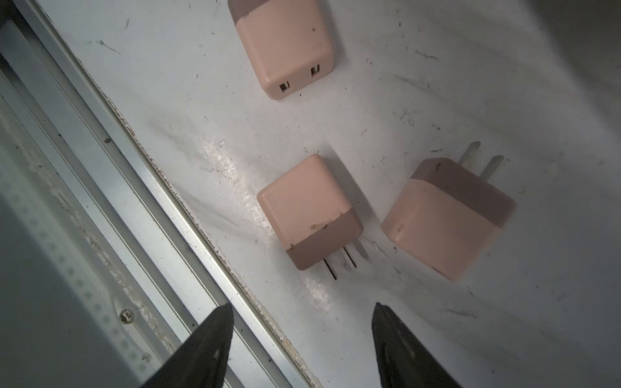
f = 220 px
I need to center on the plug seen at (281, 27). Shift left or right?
Left.
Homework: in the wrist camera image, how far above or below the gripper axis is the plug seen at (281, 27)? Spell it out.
Four inches up.
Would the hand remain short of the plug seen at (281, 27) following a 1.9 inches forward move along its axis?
Yes.
